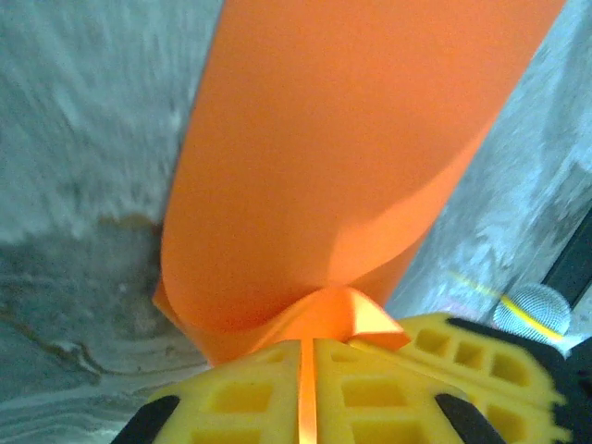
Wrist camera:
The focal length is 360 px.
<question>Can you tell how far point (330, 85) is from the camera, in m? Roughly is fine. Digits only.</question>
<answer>0.07</answer>
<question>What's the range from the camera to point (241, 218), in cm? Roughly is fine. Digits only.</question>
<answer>7</answer>
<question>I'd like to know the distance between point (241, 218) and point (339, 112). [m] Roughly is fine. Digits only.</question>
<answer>0.03</answer>
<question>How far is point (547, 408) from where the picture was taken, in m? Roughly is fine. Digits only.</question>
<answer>0.10</answer>
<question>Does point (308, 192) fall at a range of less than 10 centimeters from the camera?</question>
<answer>Yes.</answer>
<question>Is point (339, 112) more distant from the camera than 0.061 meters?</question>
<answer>Yes.</answer>
